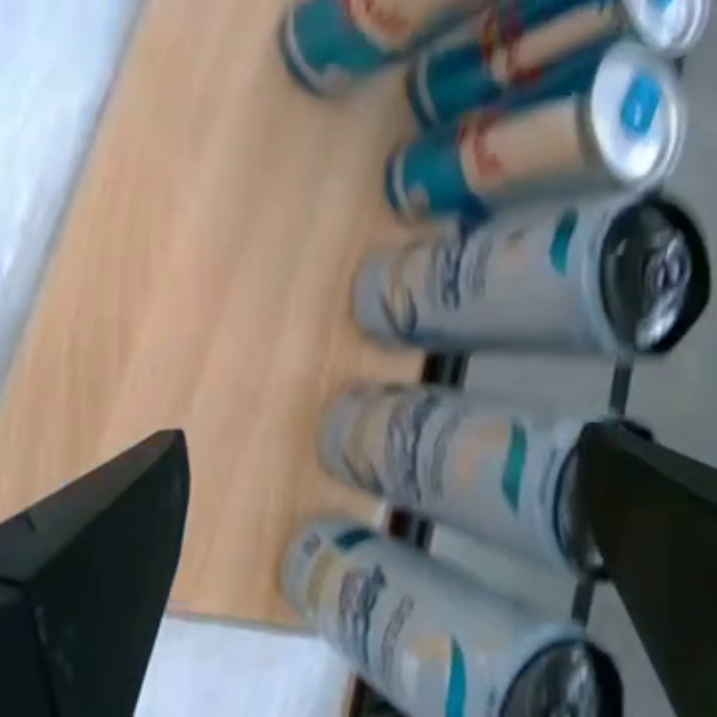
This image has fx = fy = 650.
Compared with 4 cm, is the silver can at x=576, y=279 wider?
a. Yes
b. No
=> a
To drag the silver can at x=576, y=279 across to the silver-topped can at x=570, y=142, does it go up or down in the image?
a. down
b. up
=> b
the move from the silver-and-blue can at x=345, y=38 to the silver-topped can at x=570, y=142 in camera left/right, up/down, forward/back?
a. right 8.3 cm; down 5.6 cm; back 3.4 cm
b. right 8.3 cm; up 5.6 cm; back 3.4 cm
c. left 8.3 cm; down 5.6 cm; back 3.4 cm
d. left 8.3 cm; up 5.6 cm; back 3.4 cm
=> a
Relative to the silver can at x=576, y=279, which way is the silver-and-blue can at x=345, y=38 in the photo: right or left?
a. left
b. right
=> a
